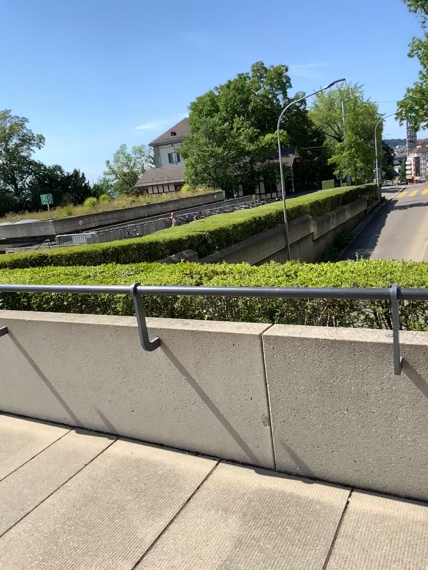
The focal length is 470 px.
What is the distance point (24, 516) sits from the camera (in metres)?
2.39

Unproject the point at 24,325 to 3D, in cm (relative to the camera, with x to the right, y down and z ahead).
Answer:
(-133, 33, 336)

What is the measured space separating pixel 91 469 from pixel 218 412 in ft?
2.67

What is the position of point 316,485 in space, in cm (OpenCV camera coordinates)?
(53, 105, 241)

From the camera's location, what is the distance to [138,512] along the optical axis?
7.66 feet

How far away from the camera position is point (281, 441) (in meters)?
2.52

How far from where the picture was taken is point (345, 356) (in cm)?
224

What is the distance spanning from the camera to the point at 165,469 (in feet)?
8.74

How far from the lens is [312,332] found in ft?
7.50

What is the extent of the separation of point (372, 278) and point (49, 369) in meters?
2.25

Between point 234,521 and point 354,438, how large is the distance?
2.28 ft

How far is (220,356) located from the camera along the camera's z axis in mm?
2562

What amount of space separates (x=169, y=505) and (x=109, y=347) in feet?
3.30

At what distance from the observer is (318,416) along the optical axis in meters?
2.38

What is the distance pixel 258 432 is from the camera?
2.58 metres

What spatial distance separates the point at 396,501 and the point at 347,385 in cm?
58

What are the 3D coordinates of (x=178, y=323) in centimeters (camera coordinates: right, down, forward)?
(-20, 25, 269)

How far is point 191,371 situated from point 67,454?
0.98 meters
